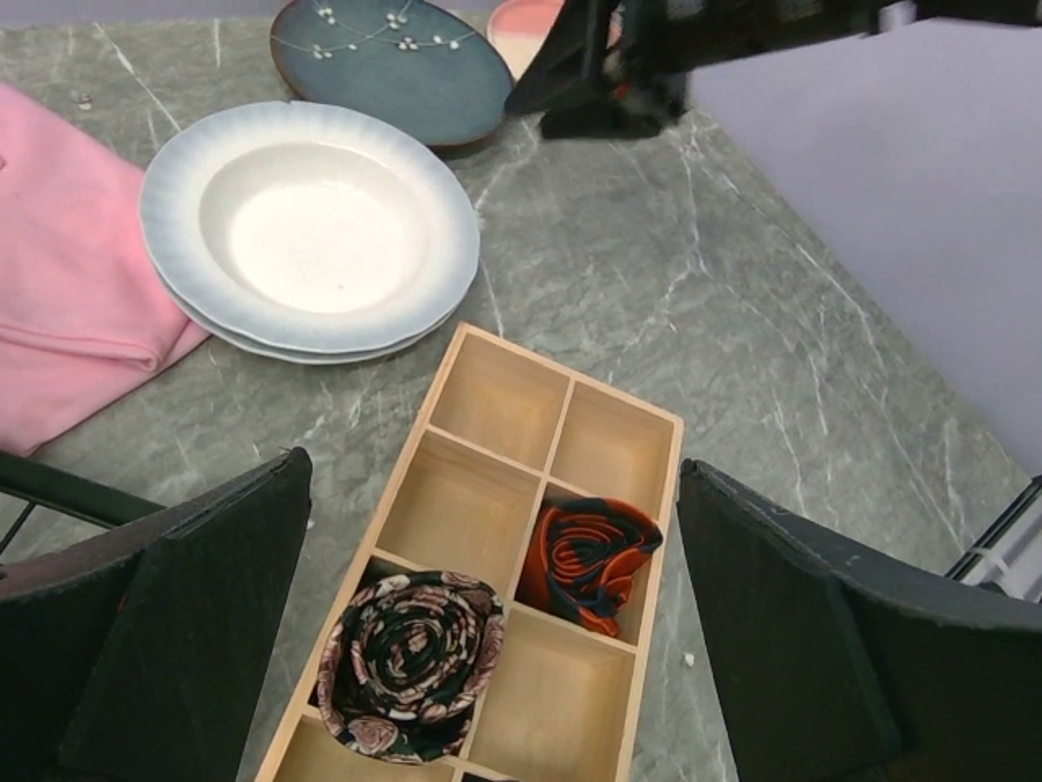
Q1. need width of the white plate near (302, 224)
(in cm)
A1. 20.4

Q2. Compare the depth of the teal plate near (402, 64) and the white plate near (302, 224); which is closer to the camera?
A2. white plate

Q3. Estimate the camera's range to the wooden tray. (in cm)
A3. 43.3

